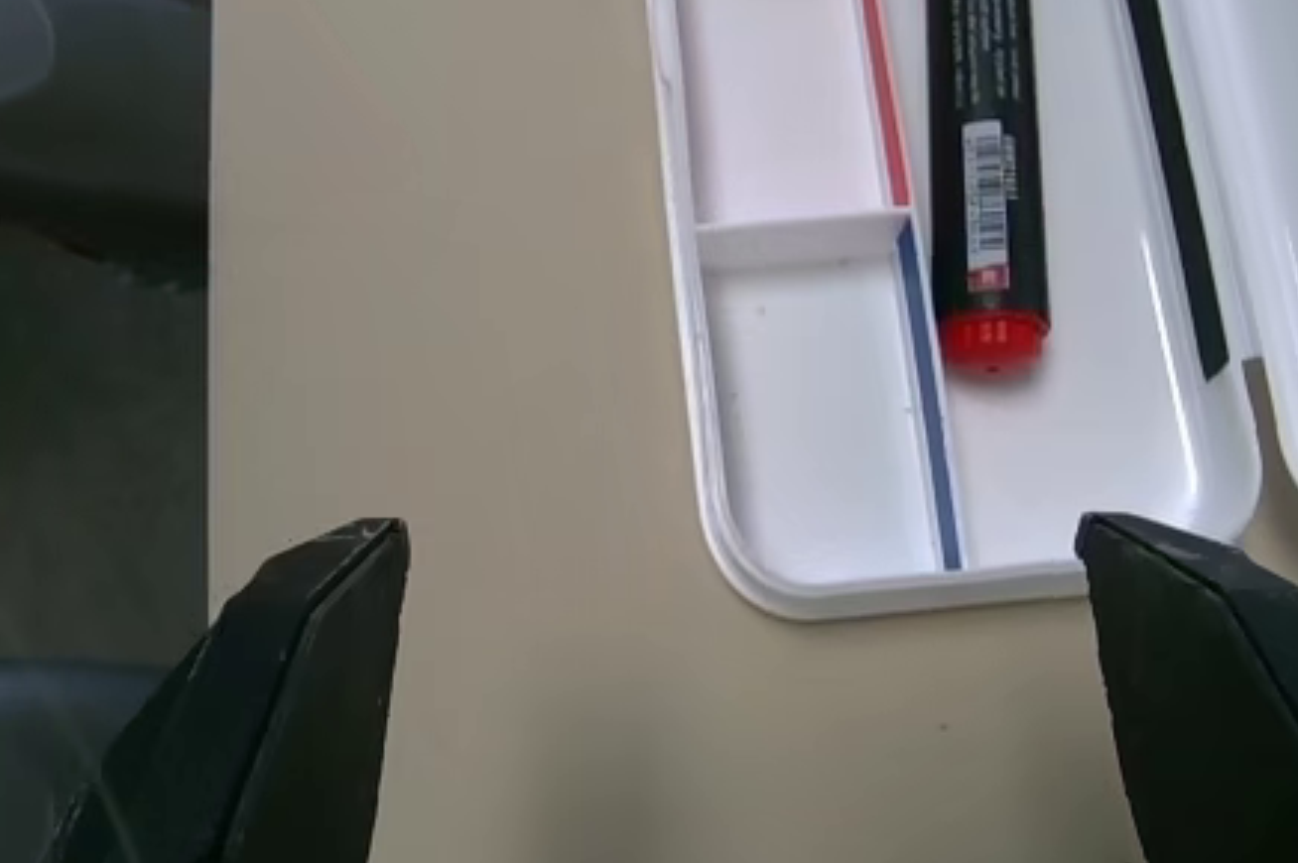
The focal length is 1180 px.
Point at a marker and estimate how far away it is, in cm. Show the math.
Location: (986, 165)
Opposite edges: (930, 78), (1034, 72)
Apparent span = √((1034 - 930)² + (78 - 72)²) = 104 px
Real span ≈ 1.7 cm
Depth = focal length · real span / apparent span = 1180 · 1.7 / 104 = 19.3 cm
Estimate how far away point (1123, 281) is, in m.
0.20
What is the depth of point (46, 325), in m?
0.97
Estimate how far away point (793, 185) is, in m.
0.20
